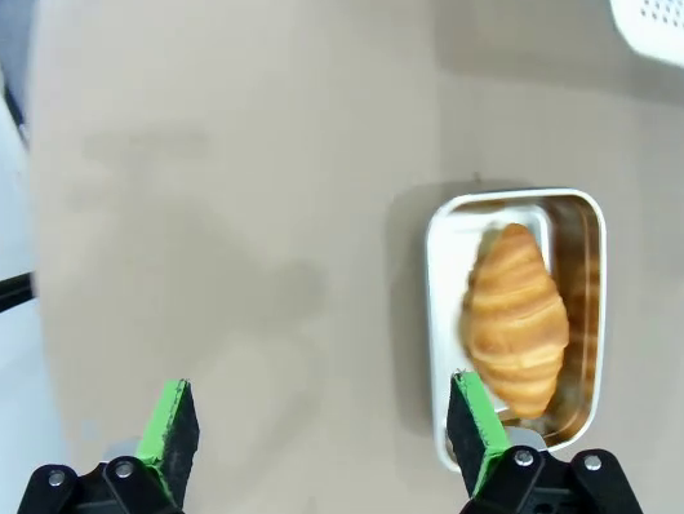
- depth from camera for pixel <408, 249>
Roughly is fine.
- 32 centimetres
- The croissant at <514, 317> — depth? Roughly is fine.
- 29 centimetres
- Depth reading at the pan at <436, 333>? Roughly is fine.
- 31 centimetres
- what is distance of pixel <413, 333> to the camera
Roughly is fine.
- 33 centimetres
- Pixel <589, 103> — depth? Roughly is fine.
- 32 centimetres
- Can you measure the croissant at <514, 317> to the pan at <436, 333>? Roughly is fine.
- 5 centimetres
